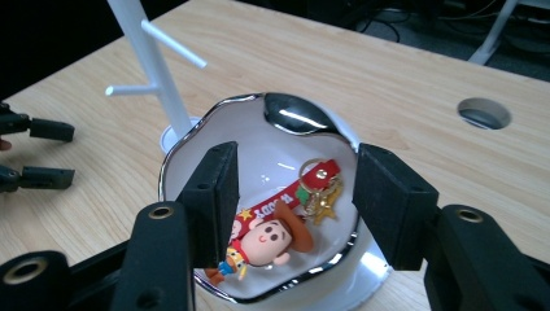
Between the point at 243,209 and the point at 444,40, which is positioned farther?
the point at 444,40

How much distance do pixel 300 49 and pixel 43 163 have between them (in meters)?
0.354

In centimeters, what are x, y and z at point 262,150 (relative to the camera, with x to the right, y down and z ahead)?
(-0.9, -0.3, 21.7)

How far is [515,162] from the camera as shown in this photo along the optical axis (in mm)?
255

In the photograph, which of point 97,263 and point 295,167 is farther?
point 295,167

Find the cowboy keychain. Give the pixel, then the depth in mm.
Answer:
(273, 236), 177 mm

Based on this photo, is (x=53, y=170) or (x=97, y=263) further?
(x=53, y=170)

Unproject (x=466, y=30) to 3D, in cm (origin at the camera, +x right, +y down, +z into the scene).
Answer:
(102.7, -66.9, 149.8)

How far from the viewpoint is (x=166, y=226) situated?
64 mm

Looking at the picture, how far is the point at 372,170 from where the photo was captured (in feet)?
0.297

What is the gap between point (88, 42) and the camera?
30.69 inches

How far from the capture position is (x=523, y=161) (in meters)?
0.255

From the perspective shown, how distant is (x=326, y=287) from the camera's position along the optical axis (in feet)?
0.470

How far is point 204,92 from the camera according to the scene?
1.212 ft

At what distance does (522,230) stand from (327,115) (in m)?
0.193

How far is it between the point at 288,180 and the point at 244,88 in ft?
0.609

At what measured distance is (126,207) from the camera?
0.888 ft

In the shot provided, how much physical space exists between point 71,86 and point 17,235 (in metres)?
0.240
